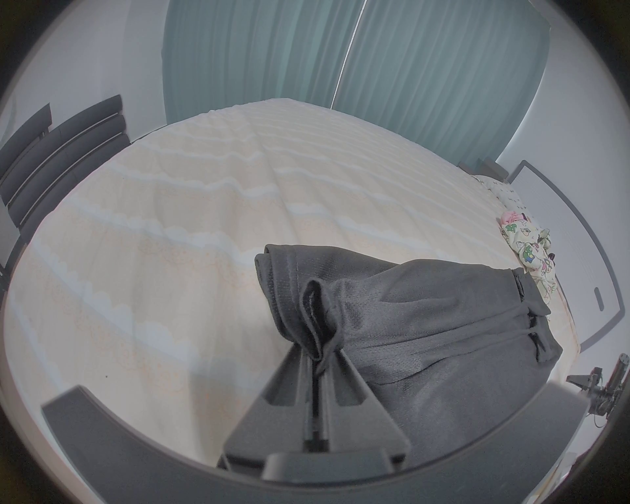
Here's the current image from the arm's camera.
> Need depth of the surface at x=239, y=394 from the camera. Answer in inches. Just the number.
2.7
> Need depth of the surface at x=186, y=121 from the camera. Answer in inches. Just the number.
11.2
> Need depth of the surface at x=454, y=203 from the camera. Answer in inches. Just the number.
13.3
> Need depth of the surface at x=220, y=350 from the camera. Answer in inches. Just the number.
3.1
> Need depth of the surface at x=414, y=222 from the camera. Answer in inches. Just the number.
8.4
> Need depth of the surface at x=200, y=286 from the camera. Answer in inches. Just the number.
3.9
